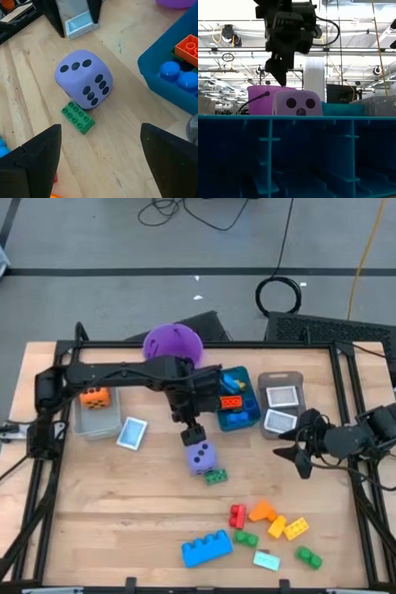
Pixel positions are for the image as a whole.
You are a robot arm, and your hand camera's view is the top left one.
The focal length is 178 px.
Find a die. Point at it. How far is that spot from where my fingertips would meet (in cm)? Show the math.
Where the fingertips would meet: at (100, 130), depth: about 10.9 cm
Die: at (83, 80), depth: about 28.6 cm
Forward = object depth - fingertip depth = 28.6 - 10.9 = 17.7 cm
Right of the fingertips: about -1.0 cm
Down from the fingertips: about -5.1 cm
Straight-line distance = sqrt(forward^2 + right^2 + down^2) = sqrt(17.7^2 + (-1.0)^2 + (-5.1)^2) = 18.4 cm
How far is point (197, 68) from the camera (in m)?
0.276
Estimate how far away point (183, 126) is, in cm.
26.2
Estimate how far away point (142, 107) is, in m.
0.303
